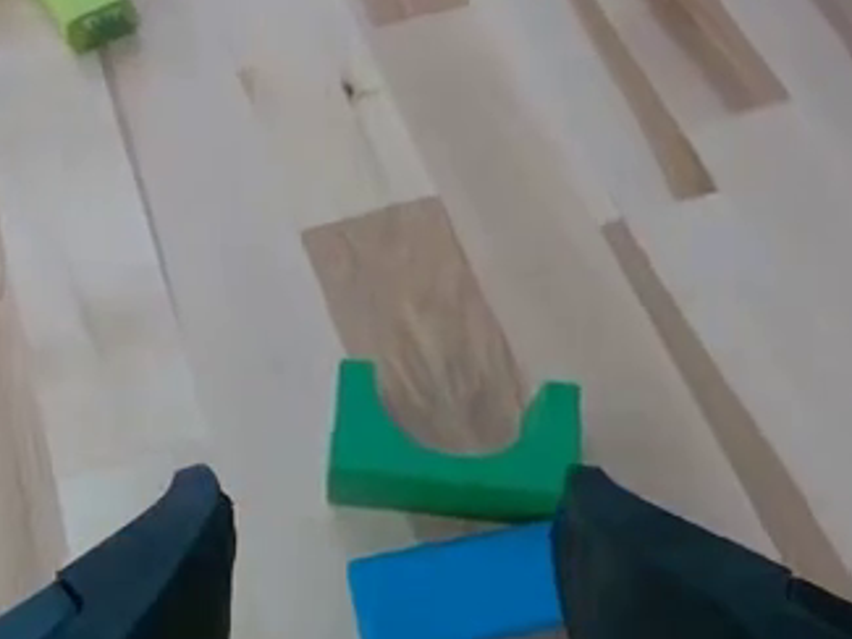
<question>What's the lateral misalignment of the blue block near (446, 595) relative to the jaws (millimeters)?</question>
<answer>22 mm to the right</answer>
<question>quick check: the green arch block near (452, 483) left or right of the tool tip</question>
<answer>right</answer>
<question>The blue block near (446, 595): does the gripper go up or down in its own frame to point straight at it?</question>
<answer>down</answer>
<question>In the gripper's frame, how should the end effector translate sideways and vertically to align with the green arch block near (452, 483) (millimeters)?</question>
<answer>23 mm to the right, 39 mm down</answer>
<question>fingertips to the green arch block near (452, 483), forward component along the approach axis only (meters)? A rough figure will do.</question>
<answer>0.08 m</answer>
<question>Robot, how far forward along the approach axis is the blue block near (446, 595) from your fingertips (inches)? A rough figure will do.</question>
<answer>3 in</answer>
